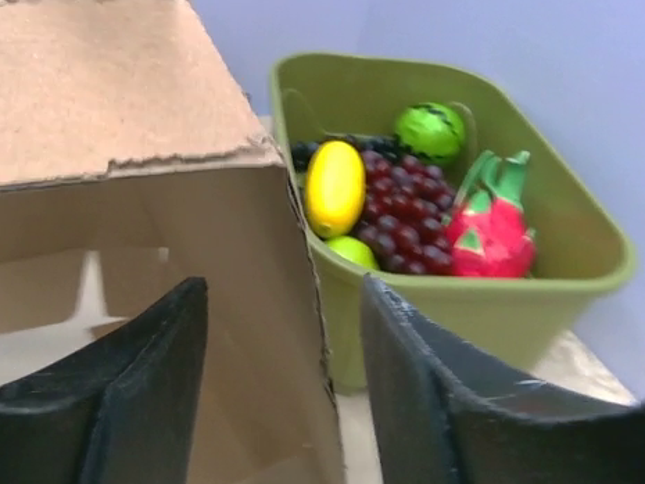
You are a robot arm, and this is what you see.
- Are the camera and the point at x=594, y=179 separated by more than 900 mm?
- no
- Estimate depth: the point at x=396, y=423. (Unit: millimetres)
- about 102 mm
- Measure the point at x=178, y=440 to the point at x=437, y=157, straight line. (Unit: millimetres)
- about 581 mm
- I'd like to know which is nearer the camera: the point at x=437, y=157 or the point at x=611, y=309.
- the point at x=611, y=309
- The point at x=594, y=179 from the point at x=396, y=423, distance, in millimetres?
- about 534 mm
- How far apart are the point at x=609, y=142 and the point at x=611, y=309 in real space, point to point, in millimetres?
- about 167 mm
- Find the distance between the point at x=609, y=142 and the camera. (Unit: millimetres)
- about 539 mm
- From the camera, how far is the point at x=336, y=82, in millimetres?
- about 657 mm
